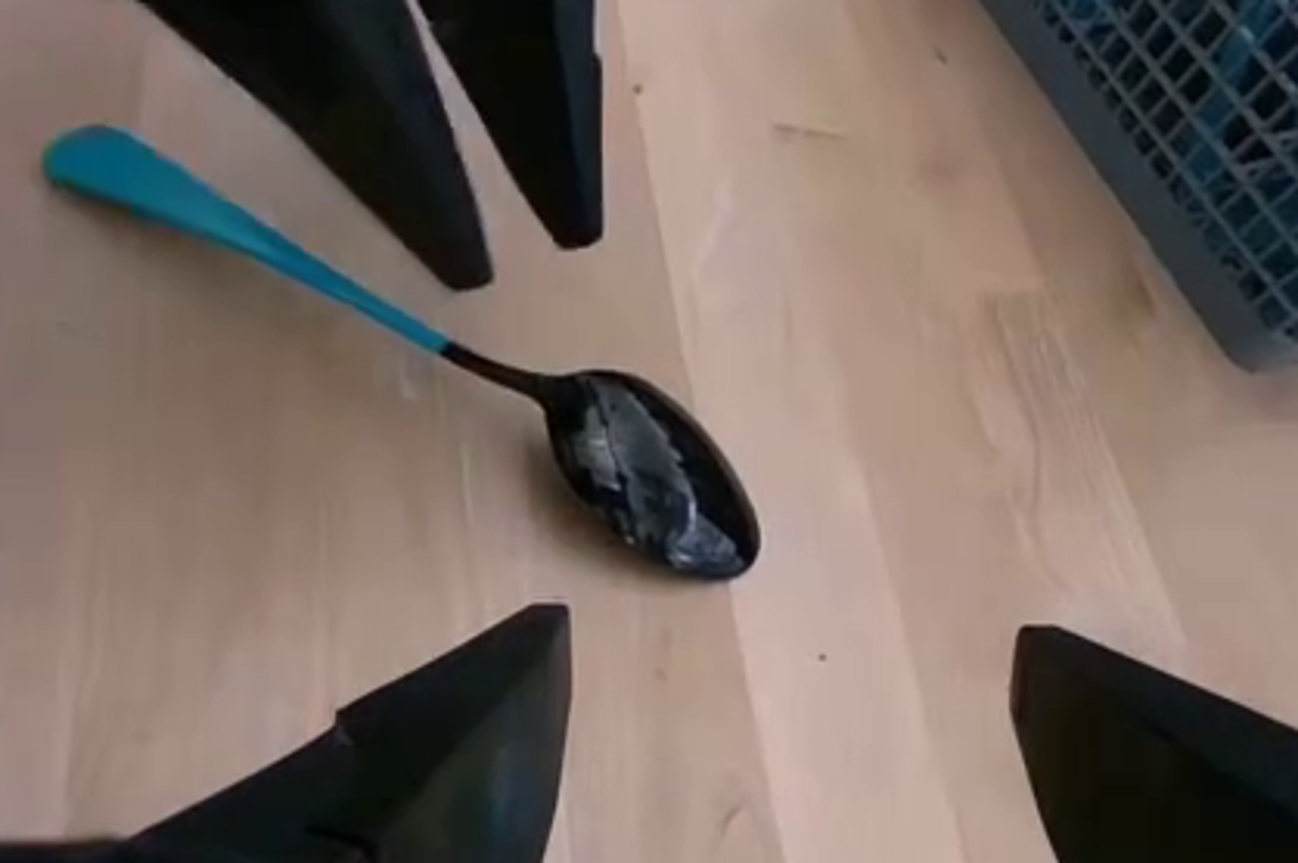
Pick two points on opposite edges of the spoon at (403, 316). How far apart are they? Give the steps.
True size ≈ 19.0 cm
Edges: (106, 128), (759, 541)
Size in pixels = √((759 - 106)² + (541 - 128)²) = 773 px
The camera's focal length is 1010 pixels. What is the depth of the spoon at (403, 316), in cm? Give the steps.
Depth = focal length × true size / size in pixels = 1010 × 19.0 / 773 = 24.8 cm
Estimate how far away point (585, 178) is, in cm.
19.4
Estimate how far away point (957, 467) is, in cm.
29.5
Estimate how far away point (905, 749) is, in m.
0.246
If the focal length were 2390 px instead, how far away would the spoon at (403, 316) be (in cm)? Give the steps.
Depth = focal length × true size / size in pixels = 2390 × 19.0 / 773 = 58.7 cm
